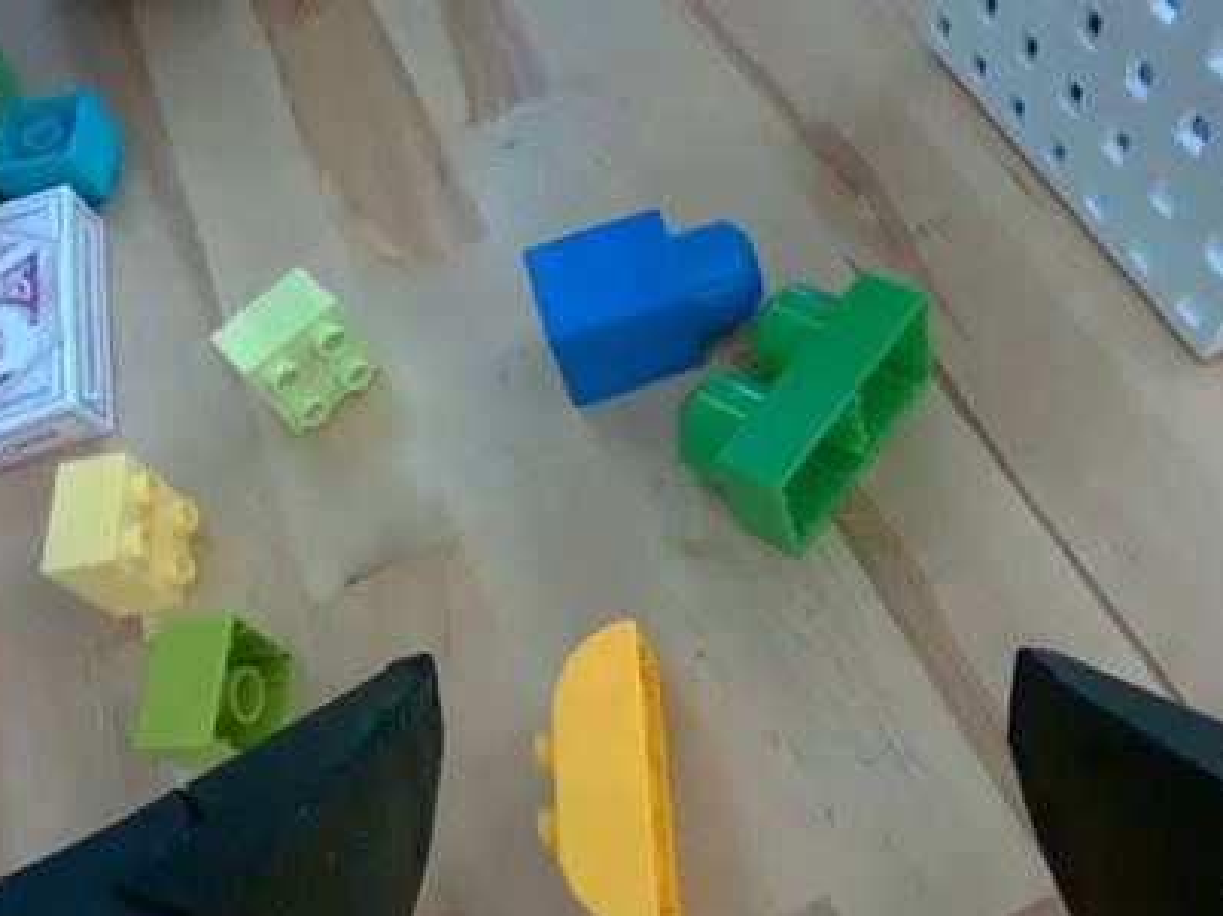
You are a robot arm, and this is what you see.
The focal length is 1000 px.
If the robot picked up the yellow brick at (123, 521), it would carry it to the blue brick at (643, 290) by moving it to the right in the frame.
In this shot, the vertical image direction of the blue brick at (643, 290) with respect to the yellow brick at (123, 521) is up.
